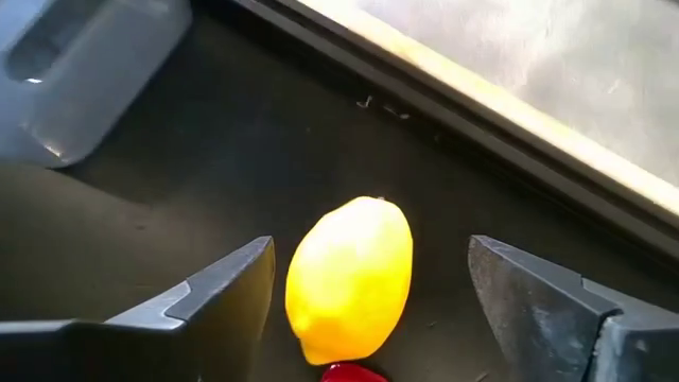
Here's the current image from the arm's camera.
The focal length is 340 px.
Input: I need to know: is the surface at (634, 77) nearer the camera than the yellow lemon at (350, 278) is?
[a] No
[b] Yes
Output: a
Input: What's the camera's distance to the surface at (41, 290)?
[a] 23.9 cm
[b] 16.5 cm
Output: b
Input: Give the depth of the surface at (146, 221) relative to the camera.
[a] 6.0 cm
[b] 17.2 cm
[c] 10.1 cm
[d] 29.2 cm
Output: b
